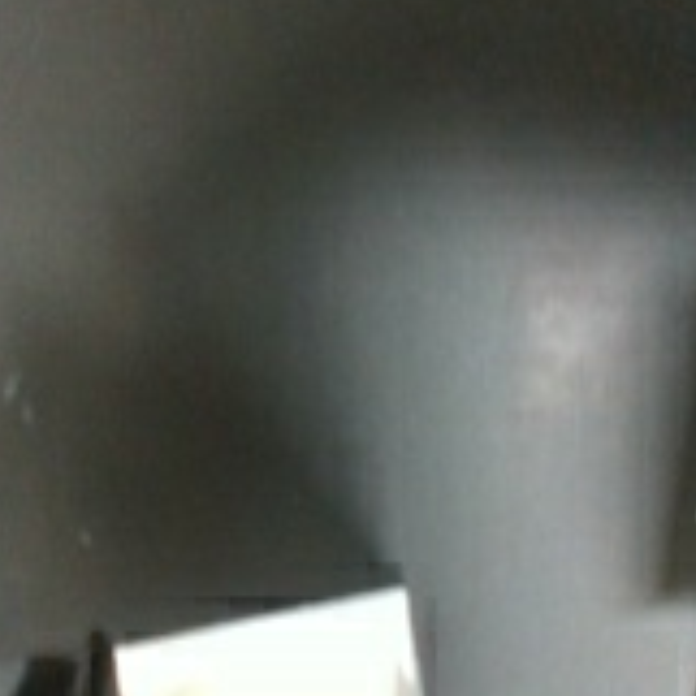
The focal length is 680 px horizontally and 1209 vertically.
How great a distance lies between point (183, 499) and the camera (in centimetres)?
9.5

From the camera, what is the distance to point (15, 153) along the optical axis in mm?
82

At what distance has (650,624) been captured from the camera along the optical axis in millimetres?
92

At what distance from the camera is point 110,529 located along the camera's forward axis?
9.8cm

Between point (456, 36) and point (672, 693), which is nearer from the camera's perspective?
point (456, 36)

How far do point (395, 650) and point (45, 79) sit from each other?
0.058 meters

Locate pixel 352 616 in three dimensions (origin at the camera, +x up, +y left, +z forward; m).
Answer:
(-0.020, -0.001, 0.093)

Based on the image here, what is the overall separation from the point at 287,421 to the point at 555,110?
0.040m

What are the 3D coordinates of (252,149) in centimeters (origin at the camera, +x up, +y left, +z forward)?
(1.3, 1.1, 7.8)

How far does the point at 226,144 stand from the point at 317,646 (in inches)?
1.48

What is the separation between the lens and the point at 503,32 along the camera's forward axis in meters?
0.071

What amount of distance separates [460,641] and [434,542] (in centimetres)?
1.1

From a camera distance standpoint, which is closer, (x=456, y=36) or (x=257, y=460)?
(x=456, y=36)

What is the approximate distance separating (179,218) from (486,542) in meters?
0.046

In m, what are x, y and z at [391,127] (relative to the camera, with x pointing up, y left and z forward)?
(0.014, -0.005, 0.075)

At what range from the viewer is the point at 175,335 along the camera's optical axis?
3.43 inches

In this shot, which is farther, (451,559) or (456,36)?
(451,559)

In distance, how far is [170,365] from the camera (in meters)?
0.088

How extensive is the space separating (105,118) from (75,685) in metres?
0.036

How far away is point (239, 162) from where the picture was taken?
79 mm

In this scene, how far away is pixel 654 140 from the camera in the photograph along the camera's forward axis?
0.072m
